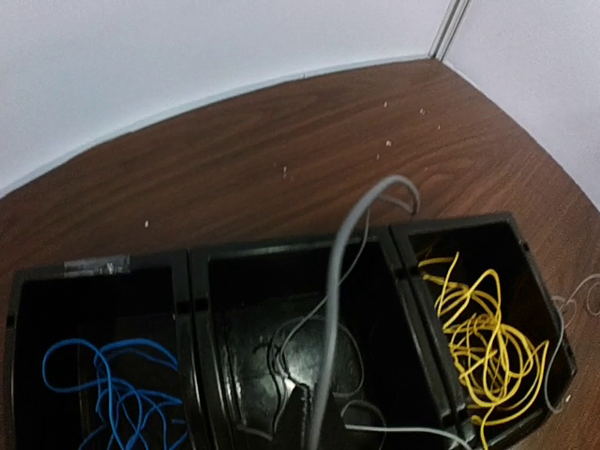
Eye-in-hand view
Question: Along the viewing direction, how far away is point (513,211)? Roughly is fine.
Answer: 34 centimeters

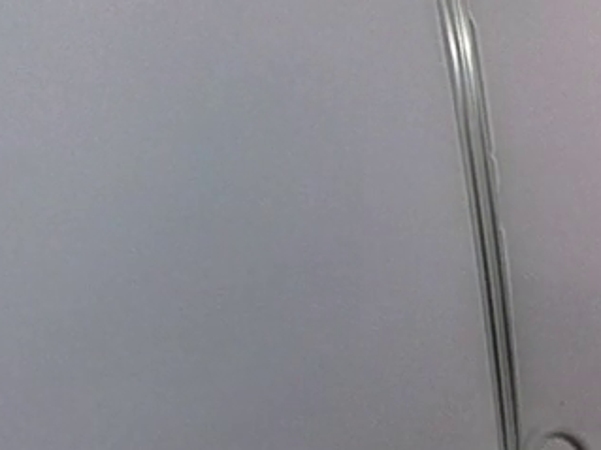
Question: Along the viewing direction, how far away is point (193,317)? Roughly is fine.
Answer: 68 centimeters

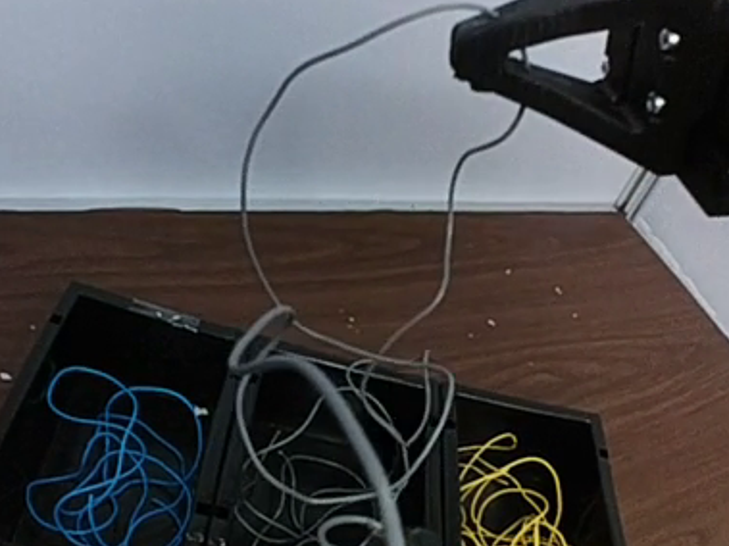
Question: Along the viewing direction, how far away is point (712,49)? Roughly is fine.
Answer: 16 centimeters

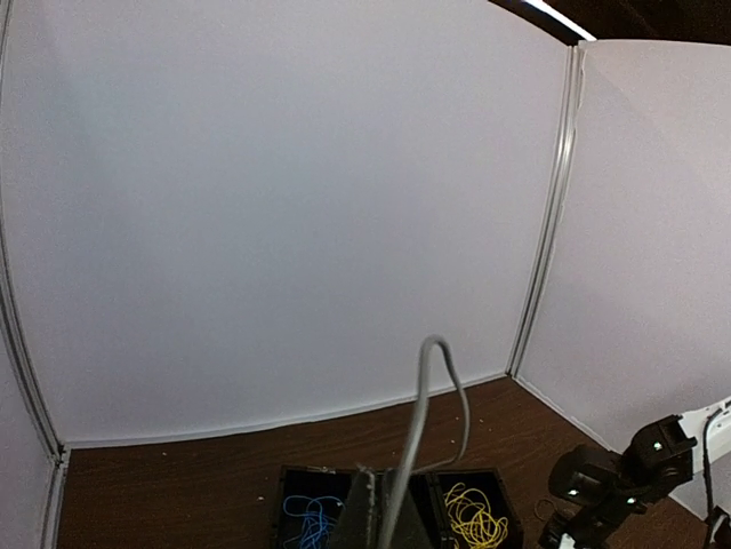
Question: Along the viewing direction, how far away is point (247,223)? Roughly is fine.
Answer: 62 centimeters

